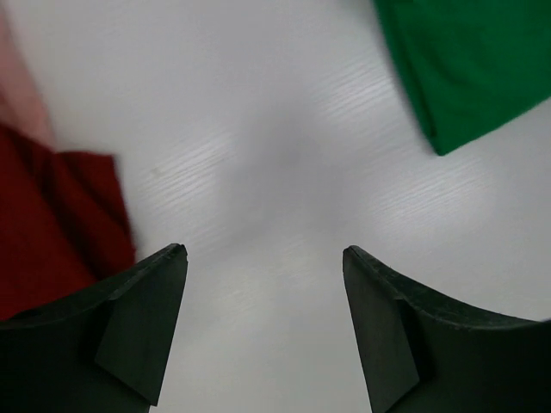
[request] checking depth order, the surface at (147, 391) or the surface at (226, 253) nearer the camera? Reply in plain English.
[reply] The nearer one is the surface at (147, 391).
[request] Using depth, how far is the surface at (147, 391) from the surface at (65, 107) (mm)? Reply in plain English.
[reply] Close to 242 mm.
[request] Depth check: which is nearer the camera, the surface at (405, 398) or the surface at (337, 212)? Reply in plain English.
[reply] The surface at (405, 398) is the nearer one.
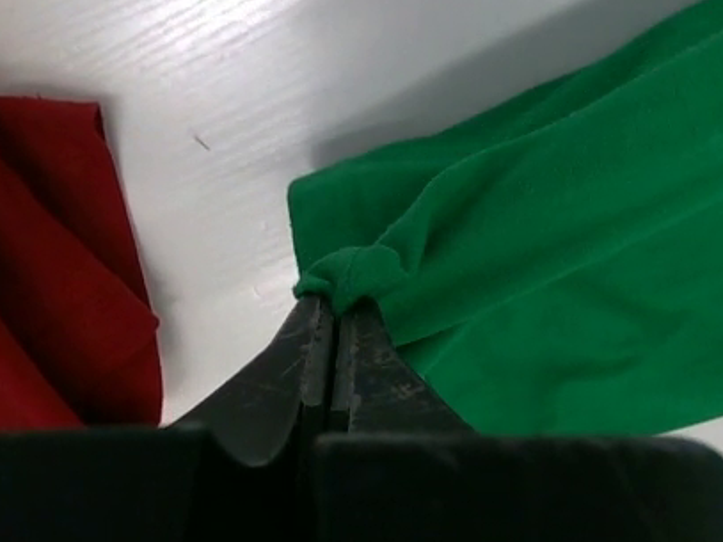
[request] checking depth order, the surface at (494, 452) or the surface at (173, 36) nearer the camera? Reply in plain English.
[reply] The nearer one is the surface at (494, 452).
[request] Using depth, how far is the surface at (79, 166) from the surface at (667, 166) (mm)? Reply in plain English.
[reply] Close to 178 mm.
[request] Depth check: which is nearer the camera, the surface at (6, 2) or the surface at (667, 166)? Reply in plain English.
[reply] The surface at (667, 166) is the nearer one.
